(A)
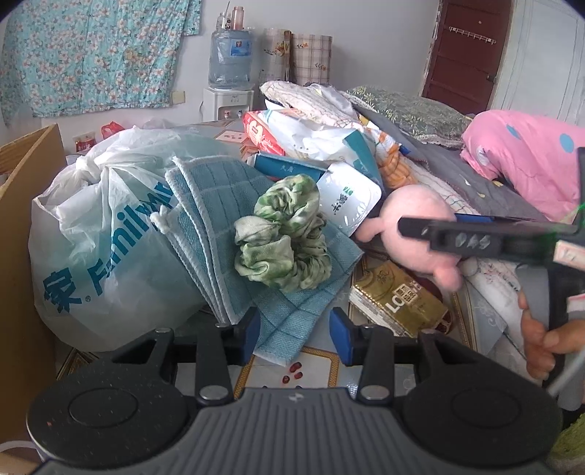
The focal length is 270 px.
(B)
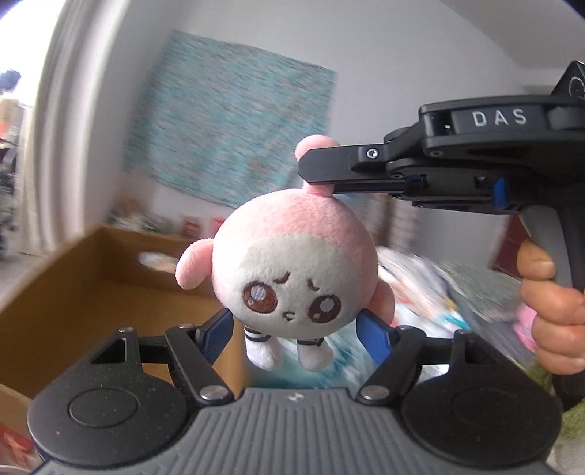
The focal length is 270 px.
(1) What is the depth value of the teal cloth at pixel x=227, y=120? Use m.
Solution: approx. 1.62 m
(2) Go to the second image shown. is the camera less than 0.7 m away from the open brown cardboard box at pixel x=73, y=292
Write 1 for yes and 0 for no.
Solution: 1
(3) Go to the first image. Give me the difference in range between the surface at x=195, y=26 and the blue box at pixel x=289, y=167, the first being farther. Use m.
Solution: approx. 0.87 m
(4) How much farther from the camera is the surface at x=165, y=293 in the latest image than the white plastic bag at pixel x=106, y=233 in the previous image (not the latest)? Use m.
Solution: 0.32 m
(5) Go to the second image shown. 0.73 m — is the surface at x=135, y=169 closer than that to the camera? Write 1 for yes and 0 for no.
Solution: 0
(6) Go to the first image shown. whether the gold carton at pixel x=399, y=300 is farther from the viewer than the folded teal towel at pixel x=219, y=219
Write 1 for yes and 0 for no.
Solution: 1
